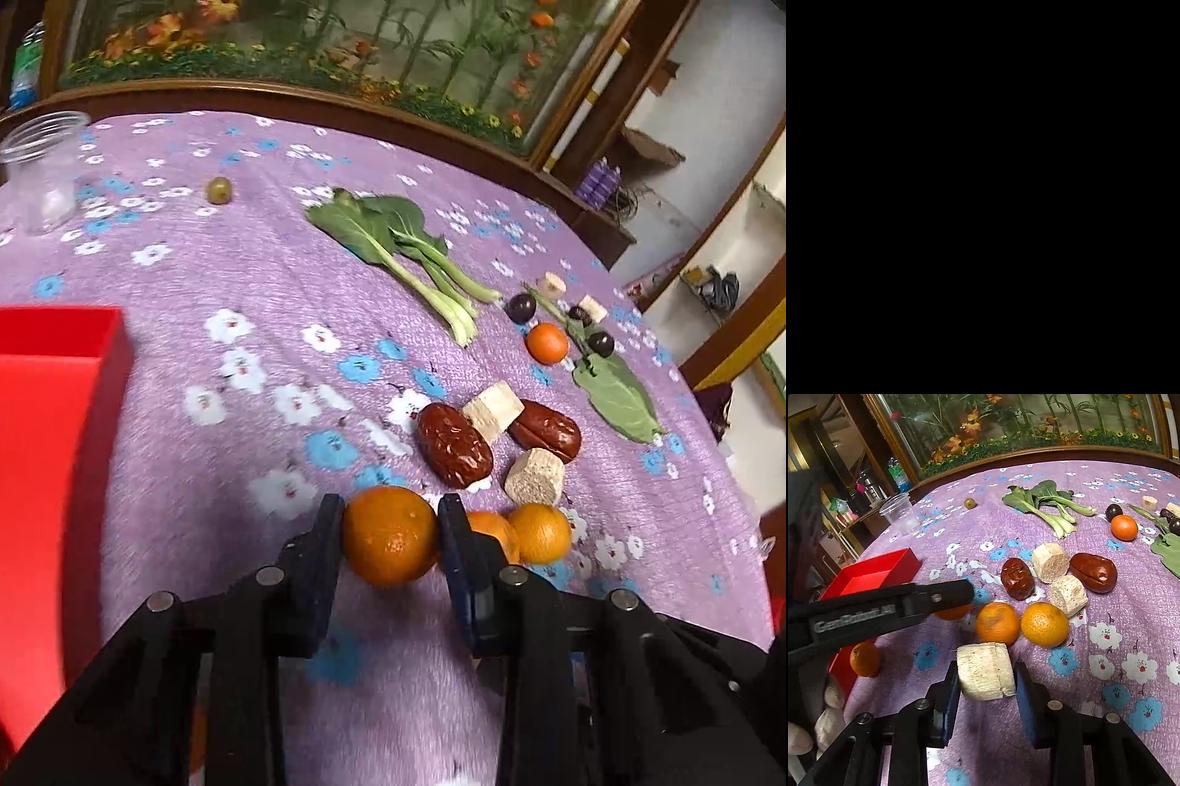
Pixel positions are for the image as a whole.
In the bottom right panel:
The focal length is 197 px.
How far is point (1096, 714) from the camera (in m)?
0.097
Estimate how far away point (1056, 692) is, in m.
0.116
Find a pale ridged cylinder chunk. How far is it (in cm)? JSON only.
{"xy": [985, 671], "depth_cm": 10.8}
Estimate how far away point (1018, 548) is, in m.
0.215
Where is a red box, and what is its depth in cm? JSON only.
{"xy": [876, 577], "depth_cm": 31.0}
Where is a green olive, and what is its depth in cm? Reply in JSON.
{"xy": [969, 503], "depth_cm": 34.8}
